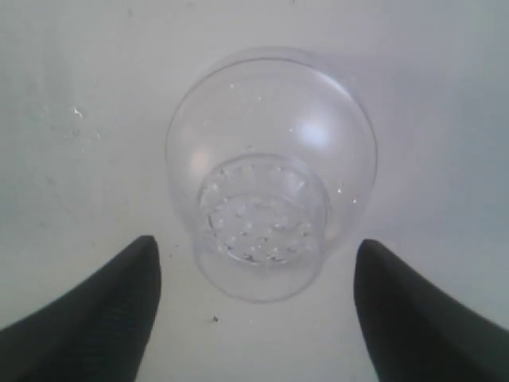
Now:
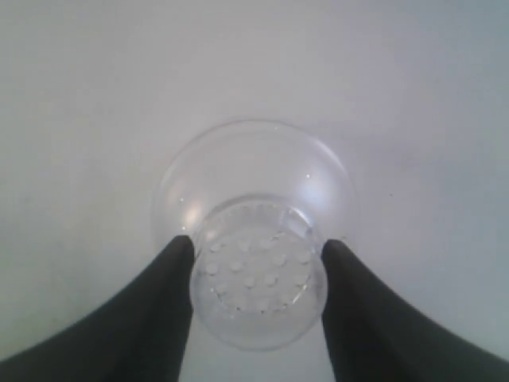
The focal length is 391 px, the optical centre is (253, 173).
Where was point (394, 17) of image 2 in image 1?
out of view
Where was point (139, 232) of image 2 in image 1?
[101, 39]
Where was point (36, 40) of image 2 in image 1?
out of view
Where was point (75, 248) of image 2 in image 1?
[36, 71]
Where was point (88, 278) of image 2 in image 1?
[62, 107]
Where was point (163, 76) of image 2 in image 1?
out of view
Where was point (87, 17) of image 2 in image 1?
out of view
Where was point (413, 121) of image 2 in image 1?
out of view
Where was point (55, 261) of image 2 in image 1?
[20, 90]
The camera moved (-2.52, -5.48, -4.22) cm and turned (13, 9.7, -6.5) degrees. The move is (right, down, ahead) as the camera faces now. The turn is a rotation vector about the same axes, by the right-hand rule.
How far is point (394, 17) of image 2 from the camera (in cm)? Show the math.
In image 1: out of view, so can't triangulate
Estimated depth: about 17.4 cm
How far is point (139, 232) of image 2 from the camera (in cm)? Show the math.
In image 1: (101, 39)
Lens distortion: small
Without the rotation = (101, 39) rotated by (-13, -9.7, 6.5) degrees = (42, 106)
Shift in y = 106 - 232 = -126 px
Pixels from centre = 106 - 173 = -67 px
Depth = (focal length * move down - pixels from centre * move ahead) / shift = (391 * (-5.48) - (-67) * (-4.22)) / (-126) = (-2142.68 - 282.74) / (-126) = -2425.42 / (-126) = 19.2 cm
